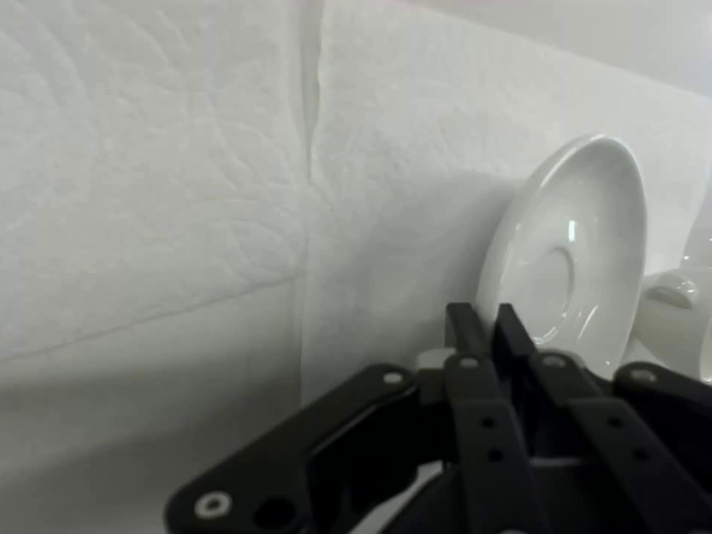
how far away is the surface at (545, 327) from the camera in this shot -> about 0.21 m
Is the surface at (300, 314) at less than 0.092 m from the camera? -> no
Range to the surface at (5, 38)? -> about 0.10 m
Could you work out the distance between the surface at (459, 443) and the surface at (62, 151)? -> about 0.10 m
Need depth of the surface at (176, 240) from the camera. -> about 0.13 m
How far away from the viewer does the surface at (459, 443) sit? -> about 0.09 m
